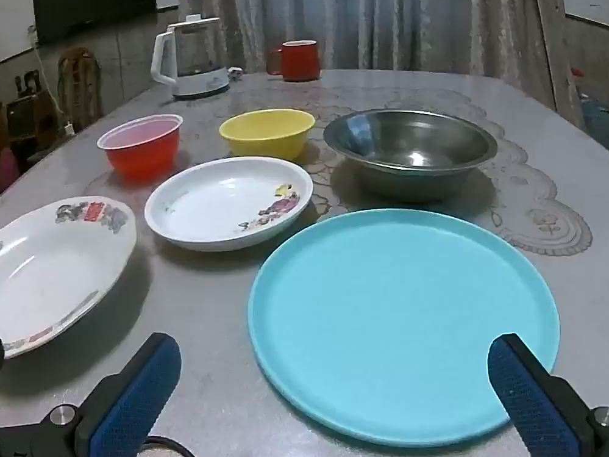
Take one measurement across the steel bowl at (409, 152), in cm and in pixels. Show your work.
Real size ≈ 13.5 cm
Edges: (337, 152), (487, 160)
Size in the image = √((487 − 337)² + (160 − 152)²) = 150 px
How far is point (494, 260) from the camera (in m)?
0.272
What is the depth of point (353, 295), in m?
0.251
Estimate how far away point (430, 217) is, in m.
0.312
